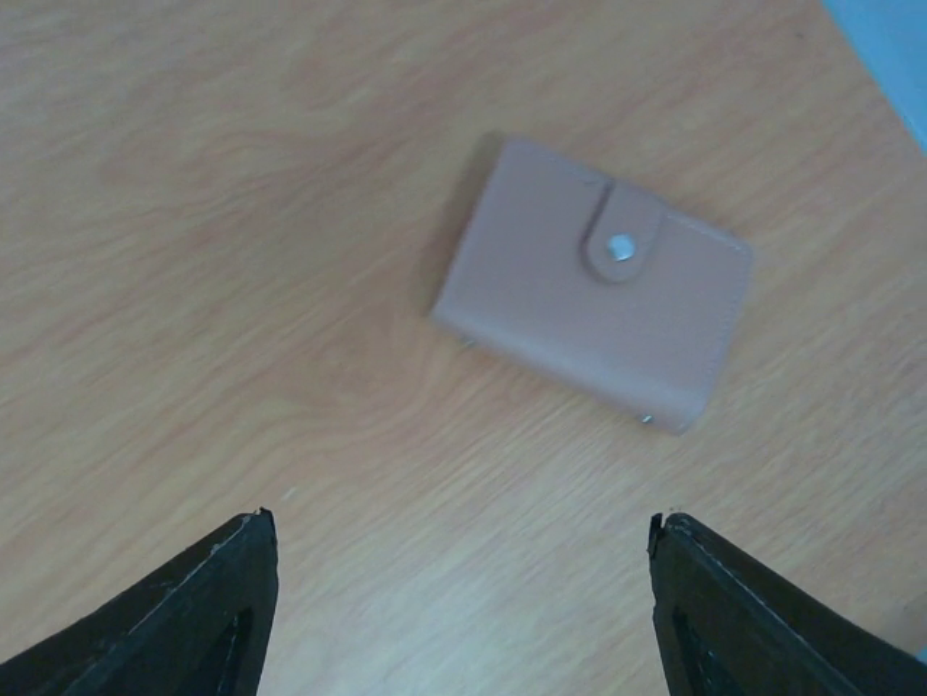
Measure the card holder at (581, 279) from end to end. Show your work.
Physical size ≈ 10.9 cm
Edge pixels: (469, 224), (728, 345)
Apparent size = sqrt((728 - 469)^2 + (345 - 224)^2) = 286 px
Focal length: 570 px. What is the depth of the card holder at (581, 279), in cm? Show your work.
Distance = focal length * physical size / apparent size = 570 * 10.9 / 286 = 21.7 cm
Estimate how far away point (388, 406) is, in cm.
21.9
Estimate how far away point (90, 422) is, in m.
0.21
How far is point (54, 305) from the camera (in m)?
0.21
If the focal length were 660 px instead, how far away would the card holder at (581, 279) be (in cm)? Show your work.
Distance = focal length * physical size / apparent size = 660 * 10.9 / 286 = 25.2 cm
